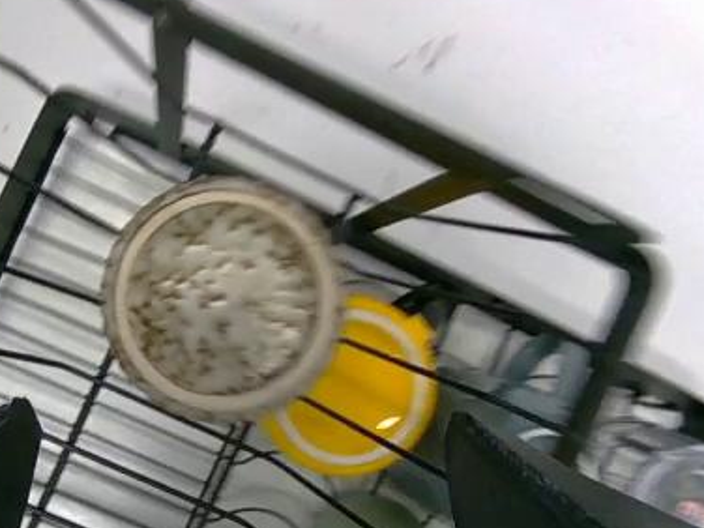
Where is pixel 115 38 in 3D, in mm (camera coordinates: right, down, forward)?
(-135, -128, 416)

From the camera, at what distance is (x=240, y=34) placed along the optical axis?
189mm

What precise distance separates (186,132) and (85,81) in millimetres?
63

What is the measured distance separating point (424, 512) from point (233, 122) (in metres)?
0.254

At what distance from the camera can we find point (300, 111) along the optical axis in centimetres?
44.0

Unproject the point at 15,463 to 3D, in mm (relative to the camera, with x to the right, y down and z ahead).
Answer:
(-63, 37, 128)

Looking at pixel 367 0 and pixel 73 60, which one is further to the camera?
pixel 367 0

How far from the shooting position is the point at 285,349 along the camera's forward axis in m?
0.196

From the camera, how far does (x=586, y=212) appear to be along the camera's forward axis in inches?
7.97

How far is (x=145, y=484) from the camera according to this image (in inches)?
15.60

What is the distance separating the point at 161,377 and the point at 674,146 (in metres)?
0.411

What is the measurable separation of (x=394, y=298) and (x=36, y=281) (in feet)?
0.661

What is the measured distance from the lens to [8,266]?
1.244 feet

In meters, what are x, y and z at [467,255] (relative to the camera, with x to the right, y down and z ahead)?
(0.069, -0.004, 0.460)

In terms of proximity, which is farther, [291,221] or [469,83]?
[469,83]

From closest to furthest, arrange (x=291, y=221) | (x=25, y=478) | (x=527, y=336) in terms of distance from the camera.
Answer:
1. (x=25, y=478)
2. (x=291, y=221)
3. (x=527, y=336)

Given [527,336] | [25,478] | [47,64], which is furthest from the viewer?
[527,336]

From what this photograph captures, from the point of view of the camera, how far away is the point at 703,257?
0.497 metres

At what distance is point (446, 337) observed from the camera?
0.440m

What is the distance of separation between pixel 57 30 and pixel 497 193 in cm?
30.9

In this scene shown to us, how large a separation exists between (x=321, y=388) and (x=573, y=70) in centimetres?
28.0

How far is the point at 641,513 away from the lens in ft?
0.312

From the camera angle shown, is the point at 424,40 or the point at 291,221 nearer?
the point at 291,221
